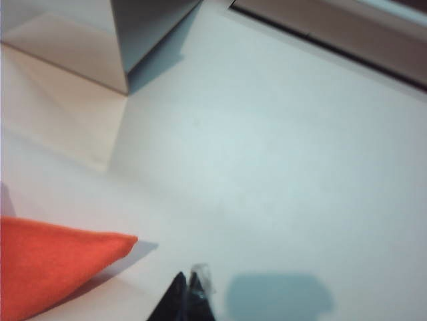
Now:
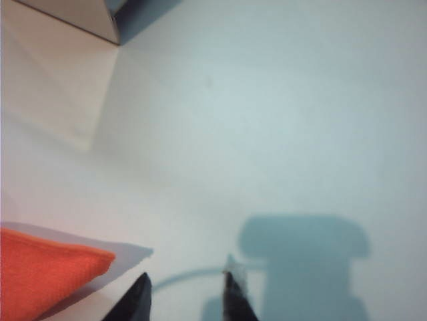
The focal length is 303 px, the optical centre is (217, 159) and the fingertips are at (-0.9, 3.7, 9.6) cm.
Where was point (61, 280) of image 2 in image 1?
[96, 259]
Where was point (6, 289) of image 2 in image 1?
[49, 270]
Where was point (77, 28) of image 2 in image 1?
[92, 81]
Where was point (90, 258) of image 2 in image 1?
[119, 241]
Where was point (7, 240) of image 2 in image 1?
[52, 232]
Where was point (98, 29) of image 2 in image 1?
[111, 83]
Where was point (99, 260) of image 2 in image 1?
[125, 243]
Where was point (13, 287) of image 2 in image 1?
[56, 268]
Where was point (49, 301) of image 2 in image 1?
[86, 276]
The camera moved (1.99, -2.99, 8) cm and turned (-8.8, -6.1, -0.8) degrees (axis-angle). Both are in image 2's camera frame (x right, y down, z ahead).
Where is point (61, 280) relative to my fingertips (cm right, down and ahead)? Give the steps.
Same point in image 1: (96, 259)
Lens distortion: small
Corrected for the turn = (96, 259) rotated by (8.8, 6.1, 0.8) degrees = (135, 206)
Parallax in x = 135 - 61 = 74 px
Pixels from centre = 135 - 217 = -82 px
Depth = (focal length * move right - pixels from centre * move ahead) / parallax = (303 * 1.99 - (-82) * 8) / 74 = (602.97 - (-656)) / 74 = 1258.97 / 74 = 17.0 cm
Right of the camera = (x - centre x) * depth / focal length = (61 - 217) * 17.0 / 303 = -8.8 cm
Down from the camera = (y - centre y) * depth / focal length = (280 - 159) * 17.0 / 303 = 6.8 cm
Offset = (right, down, depth) - fingertips = (-8.8, 6.8, 17.0) - (-0.9, 3.7, 9.6) = (-7.9, 3.1, 7.4) cm
Between the fingers? no
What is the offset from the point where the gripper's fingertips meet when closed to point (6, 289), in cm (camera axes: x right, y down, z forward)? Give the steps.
Same point in image 1: (49, 270)
Lens distortion: small
Corrected for the turn = (49, 270) rotated by (8.8, 6.1, 0.8) degrees = (94, 214)
Parallax in x = 94 - 6 = 88 px
Pixels from centre = 94 - 217 = -123 px
Depth = (focal length * move right - pixels from centre * move ahead) / parallax = (303 * 1.99 - (-123) * 8) / 88 = (602.97 - (-984)) / 88 = 1586.97 / 88 = 18.0 cm
Right of the camera = (x - centre x) * depth / focal length = (6 - 217) * 18.0 / 303 = -12.5 cm
Down from the camera = (y - centre y) * depth / focal length = (289 - 159) * 18.0 / 303 = 7.7 cm
Offset = (right, down, depth) - fingertips = (-12.5, 7.7, 18.0) - (-0.9, 3.7, 9.6) = (-11.6, 4.0, 8.4) cm
Between the fingers? no
